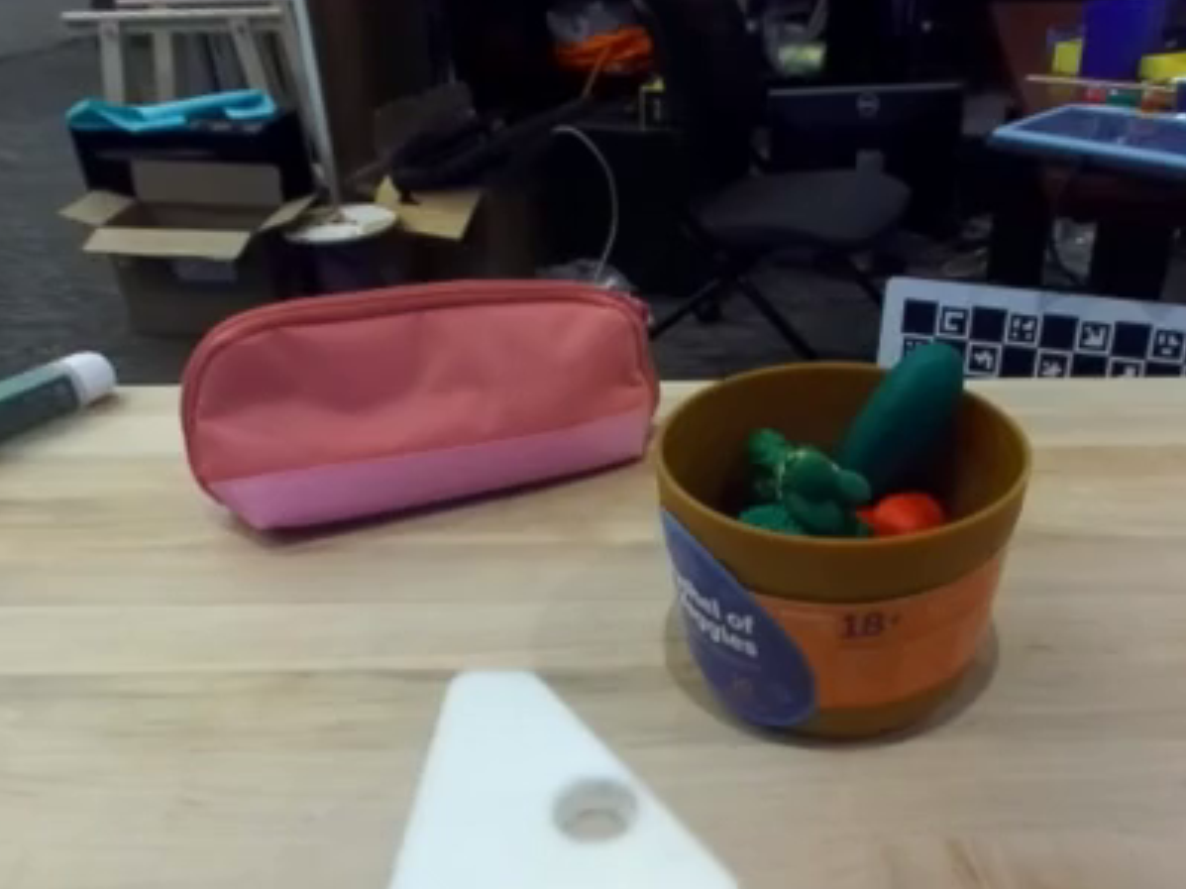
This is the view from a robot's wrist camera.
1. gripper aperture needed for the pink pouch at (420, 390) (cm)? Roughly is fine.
About 11 centimetres.
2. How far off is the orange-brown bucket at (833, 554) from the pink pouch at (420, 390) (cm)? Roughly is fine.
Approximately 27 centimetres.
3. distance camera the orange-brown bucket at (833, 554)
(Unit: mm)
Roughly 355 millimetres from the viewpoint.
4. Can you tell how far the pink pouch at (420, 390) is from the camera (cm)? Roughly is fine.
54 centimetres from the camera.
